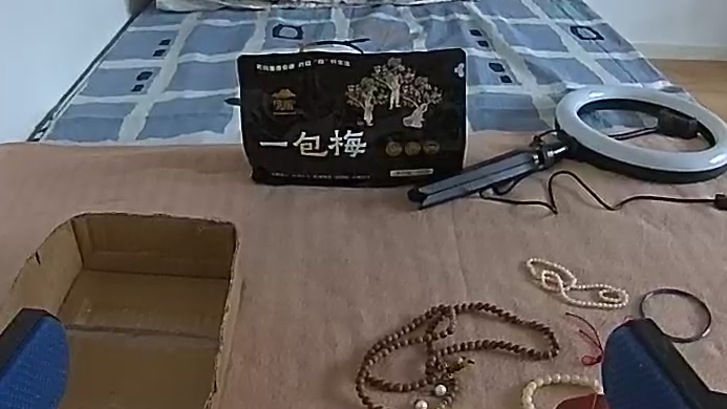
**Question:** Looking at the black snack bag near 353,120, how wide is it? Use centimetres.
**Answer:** It measures about 14 centimetres.

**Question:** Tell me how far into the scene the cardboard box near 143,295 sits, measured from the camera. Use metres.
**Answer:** About 0.54 metres.

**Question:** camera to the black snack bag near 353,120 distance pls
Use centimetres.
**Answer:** The black snack bag near 353,120 sits about 67 centimetres away.

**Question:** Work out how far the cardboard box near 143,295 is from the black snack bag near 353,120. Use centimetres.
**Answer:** Around 28 centimetres.

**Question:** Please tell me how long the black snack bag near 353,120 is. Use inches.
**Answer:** Around 9 inches, longest side.

